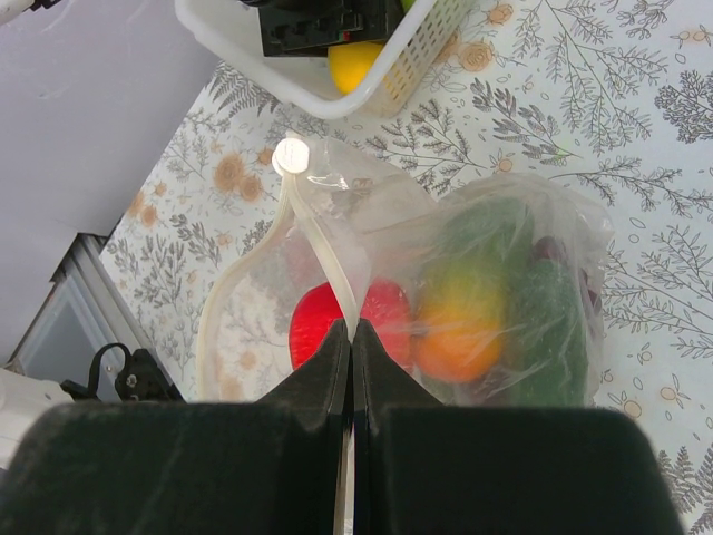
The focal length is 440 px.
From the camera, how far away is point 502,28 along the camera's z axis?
0.370m

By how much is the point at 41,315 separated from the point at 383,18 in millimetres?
668

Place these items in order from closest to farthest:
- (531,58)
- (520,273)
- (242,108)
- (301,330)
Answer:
(301,330)
(520,273)
(531,58)
(242,108)

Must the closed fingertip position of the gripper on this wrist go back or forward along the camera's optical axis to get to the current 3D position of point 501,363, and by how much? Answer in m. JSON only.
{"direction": "forward", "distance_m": 0.109}

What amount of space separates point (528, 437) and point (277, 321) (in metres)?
0.427

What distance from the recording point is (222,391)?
1.550 feet

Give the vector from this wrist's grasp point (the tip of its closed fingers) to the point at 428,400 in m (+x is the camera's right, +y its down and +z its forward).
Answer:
(0.015, 0.005, -0.067)

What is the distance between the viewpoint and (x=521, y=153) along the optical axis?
13.87 inches

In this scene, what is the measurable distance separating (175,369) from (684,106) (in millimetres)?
542

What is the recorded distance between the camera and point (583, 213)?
12.75 inches

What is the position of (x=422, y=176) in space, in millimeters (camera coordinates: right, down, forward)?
(59, -85, 391)

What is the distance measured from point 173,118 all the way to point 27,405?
0.398 metres

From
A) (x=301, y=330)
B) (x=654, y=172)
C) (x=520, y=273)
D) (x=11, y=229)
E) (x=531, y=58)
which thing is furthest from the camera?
(x=11, y=229)

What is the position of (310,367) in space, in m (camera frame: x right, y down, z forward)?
(-0.011, 0.022, 0.100)

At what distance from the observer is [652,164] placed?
1.013 ft

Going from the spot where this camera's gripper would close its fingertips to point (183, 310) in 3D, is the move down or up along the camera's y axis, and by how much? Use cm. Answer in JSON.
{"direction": "down", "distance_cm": 2.6}

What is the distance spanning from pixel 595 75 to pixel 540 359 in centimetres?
22.8

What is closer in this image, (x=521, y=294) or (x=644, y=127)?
(x=521, y=294)

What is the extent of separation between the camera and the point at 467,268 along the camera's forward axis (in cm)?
26.5

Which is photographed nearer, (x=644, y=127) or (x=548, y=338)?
(x=548, y=338)

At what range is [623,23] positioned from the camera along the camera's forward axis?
327 millimetres

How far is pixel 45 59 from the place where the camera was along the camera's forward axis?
45.7 centimetres

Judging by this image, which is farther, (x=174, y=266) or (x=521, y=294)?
(x=174, y=266)

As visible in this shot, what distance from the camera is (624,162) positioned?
0.317 meters

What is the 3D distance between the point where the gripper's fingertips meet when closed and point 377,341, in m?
0.029

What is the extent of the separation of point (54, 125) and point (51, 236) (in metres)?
0.170

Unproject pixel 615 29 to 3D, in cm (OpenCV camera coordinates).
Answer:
(19.7, -18.5, 32.9)
